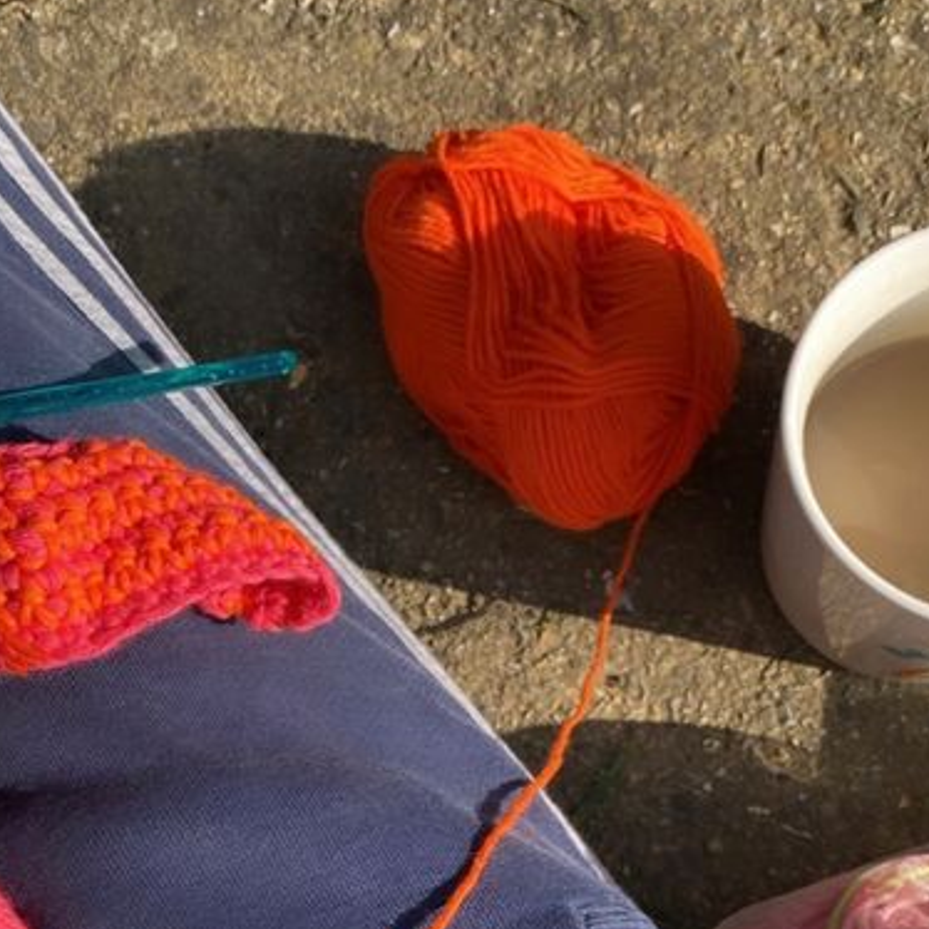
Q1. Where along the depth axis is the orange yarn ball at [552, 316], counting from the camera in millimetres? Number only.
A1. 587

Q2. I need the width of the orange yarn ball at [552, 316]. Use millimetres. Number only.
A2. 88

